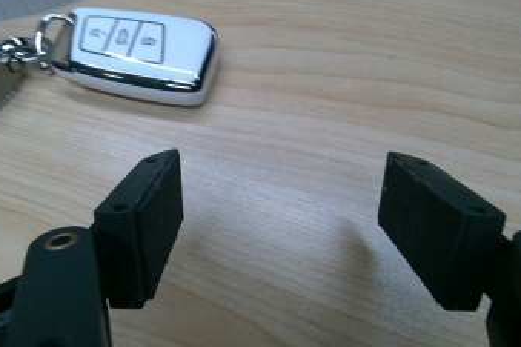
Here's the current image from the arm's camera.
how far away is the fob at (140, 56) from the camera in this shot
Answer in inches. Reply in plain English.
Relative to the camera, the fob at (140, 56) sits at a depth of 5.1 inches.
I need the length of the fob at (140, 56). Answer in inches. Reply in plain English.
The overall length of the fob at (140, 56) works out to 2.6 inches.
